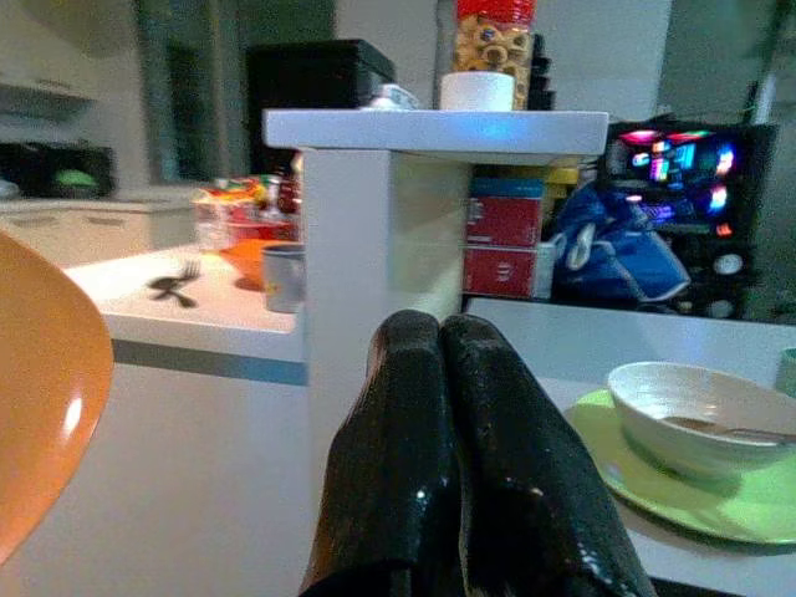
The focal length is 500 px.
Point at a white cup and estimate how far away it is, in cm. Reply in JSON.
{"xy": [475, 91], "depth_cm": 51.6}
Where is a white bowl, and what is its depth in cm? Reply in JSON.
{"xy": [697, 412], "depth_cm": 46.3}
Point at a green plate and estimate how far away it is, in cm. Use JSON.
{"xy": [697, 491], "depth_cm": 39.3}
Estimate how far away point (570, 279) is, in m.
1.012
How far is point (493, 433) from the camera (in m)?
0.063
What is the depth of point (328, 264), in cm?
51.5
